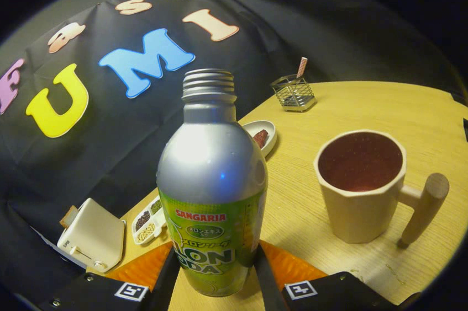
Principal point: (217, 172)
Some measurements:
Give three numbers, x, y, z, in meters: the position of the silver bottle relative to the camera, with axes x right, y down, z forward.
(-0.002, 0.002, 0.080)
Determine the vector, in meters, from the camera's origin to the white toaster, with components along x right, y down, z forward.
(-0.289, 0.173, 0.322)
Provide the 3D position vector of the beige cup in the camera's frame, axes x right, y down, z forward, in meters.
(0.097, 0.016, 0.096)
